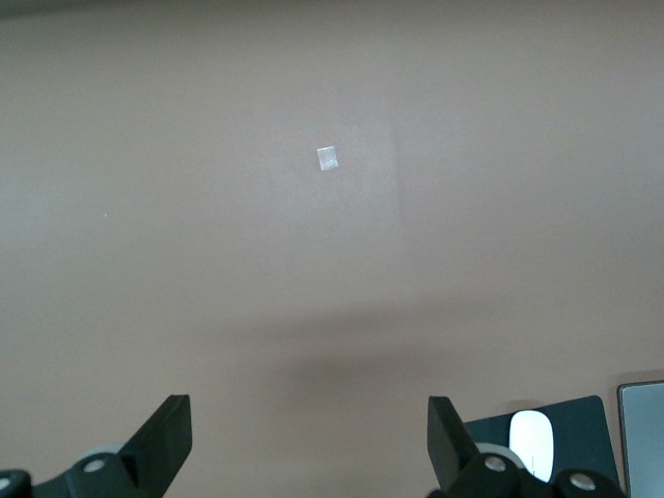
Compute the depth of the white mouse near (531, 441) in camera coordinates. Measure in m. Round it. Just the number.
0.55
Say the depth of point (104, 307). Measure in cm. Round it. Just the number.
58
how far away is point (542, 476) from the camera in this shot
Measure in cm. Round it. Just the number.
55
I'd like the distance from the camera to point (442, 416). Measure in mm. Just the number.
131
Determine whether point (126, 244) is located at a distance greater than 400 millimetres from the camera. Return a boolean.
true
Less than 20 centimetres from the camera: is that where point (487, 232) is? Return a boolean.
false
